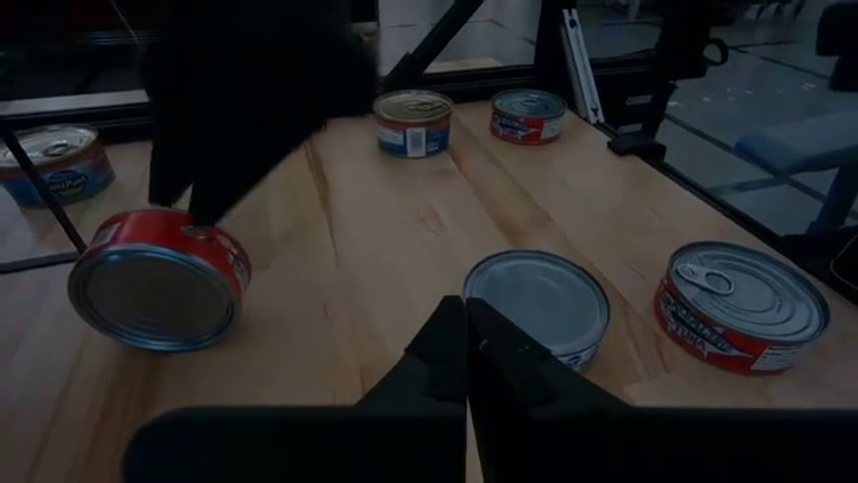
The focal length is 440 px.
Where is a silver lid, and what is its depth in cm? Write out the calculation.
Position in the image: (531, 283)
Endpoints: (487, 259), (603, 333)
Apparent size = √((603 − 487)² + (333 − 259)²) = 138 px
Real size ≈ 8.2 cm
Depth = focal length × real size ÷ apparent size = 440 × 8.2 ÷ 138 = 26.1 cm
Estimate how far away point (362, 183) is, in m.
0.42
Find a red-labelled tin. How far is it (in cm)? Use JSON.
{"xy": [740, 309], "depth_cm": 25.5}
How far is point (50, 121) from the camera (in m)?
0.49
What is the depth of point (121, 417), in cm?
23.0
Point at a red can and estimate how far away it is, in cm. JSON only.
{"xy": [158, 279], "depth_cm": 23.1}
